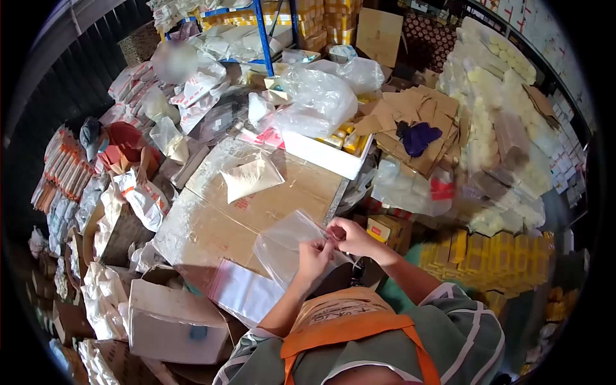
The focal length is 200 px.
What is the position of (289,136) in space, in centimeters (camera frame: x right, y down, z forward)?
(-6.4, -23.8, 102.4)

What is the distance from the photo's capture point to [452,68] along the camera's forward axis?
1.10 meters

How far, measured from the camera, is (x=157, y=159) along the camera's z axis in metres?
1.20

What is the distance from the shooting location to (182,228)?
0.97 metres

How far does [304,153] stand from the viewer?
3.578ft

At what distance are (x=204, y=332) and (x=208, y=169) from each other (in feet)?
3.63

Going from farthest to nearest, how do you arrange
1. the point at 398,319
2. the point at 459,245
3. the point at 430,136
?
the point at 459,245 > the point at 430,136 > the point at 398,319

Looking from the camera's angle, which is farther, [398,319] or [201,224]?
[201,224]

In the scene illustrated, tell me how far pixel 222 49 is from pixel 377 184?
1.55 meters

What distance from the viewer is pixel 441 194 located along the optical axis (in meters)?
0.94

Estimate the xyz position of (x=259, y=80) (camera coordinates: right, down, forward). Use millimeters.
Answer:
(-343, -835, 1457)

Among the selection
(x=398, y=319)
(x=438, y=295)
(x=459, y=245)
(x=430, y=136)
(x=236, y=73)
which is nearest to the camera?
(x=398, y=319)

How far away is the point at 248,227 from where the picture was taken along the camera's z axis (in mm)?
946

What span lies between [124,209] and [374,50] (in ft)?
9.25

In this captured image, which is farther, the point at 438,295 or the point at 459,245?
the point at 459,245

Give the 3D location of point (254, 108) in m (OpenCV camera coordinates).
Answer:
(-0.297, -0.463, 1.175)

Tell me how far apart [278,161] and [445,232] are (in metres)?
1.47

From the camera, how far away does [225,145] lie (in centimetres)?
122.4

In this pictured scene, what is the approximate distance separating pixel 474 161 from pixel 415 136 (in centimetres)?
38.9

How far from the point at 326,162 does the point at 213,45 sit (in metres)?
1.46

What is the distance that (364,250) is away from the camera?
1.360 feet

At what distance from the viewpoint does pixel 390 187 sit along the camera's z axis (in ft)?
3.39

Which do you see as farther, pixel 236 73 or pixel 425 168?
pixel 236 73
